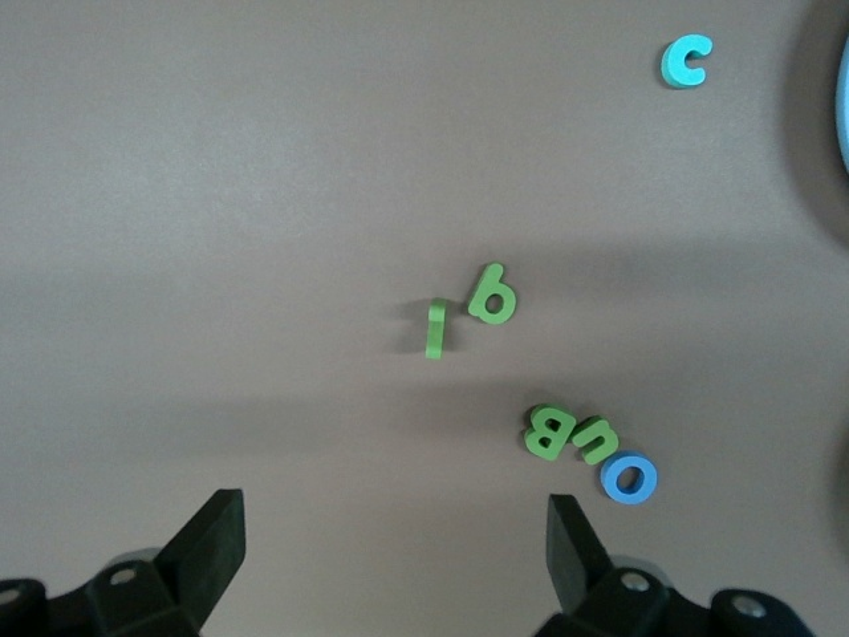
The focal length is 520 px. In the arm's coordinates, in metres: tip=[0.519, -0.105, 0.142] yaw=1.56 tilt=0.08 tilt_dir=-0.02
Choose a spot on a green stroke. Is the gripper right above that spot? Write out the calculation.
Green stroke: pixel (435, 329)
Going straight down, the gripper lands at: (411, 386)
Error right in the picture ≈ 0.015 m
Error up in the picture ≈ 0.037 m
Picture right, in the arm's axes = (cos(yaw), sin(yaw)) = (cos(1.56), sin(1.56)) = (0.011, 1.000)
Picture up, in the arm's axes = (-sin(yaw), cos(yaw)) = (-1.000, 0.011)
Move = error right × picture right + error up × picture up = 0.015 × (0.011, 1.000) + 0.037 × (-1.000, 0.011) = (-0.037, 0.015) m
New position = tip + move = (0.519, -0.105) + (-0.037, 0.015) = (0.482, -0.090) m
Length of the move = √((-0.037)² + 0.015²) = 0.040 m
Lined up (within 0.02 m)? 0.040 ≥ 0.02, so no
